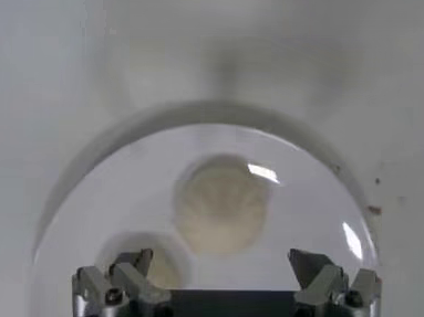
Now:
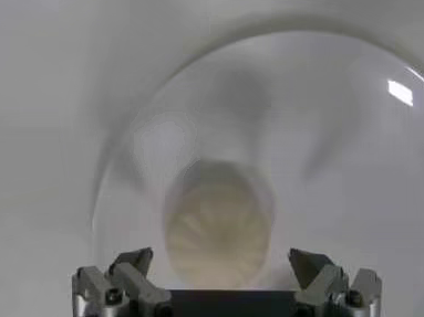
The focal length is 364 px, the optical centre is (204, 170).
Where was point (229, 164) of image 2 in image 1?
[149, 234]
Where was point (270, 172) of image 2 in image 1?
[186, 240]
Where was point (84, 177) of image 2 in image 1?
[21, 250]
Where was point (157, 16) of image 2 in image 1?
[81, 107]
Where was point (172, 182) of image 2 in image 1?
[98, 254]
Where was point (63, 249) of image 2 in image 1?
[4, 314]
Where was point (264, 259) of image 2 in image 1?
hidden
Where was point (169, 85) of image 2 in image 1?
[89, 174]
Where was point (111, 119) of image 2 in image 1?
[43, 199]
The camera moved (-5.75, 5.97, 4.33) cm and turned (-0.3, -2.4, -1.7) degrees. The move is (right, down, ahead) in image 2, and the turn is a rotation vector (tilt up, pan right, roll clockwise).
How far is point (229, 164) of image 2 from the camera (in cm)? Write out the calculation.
Match in image 1: (149, 234)
Lens distortion: small
Corrected for the turn = (149, 234) rotated by (0.3, 2.4, 1.7) degrees = (163, 230)
Disparity in x = 163 - 229 = -66 px
Pixels from centre = 163 - 204 = -41 px
Depth = (focal length · move right - pixels from centre · move ahead) / disparity = (364 · (-5.75) - (-41) · 4.33) / (-66) = (-2093 - (-177.53)) / (-66) = -1915.47 / (-66) = 29.0 cm
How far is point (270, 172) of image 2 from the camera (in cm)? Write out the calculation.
Match in image 1: (186, 240)
Lens distortion: small
Corrected for the turn = (186, 240) rotated by (0.3, 2.4, 1.7) degrees = (199, 238)
Disparity in x = 199 - 270 = -71 px
Pixels from centre = 199 - 204 = -5 px
Depth = (focal length · move right - pixels from centre · move ahead) / disparity = (364 · (-5.75) - (-5) · 4.33) / (-71) = (-2093 - (-21.65)) / (-71) = -2071.35 / (-71) = 29.2 cm
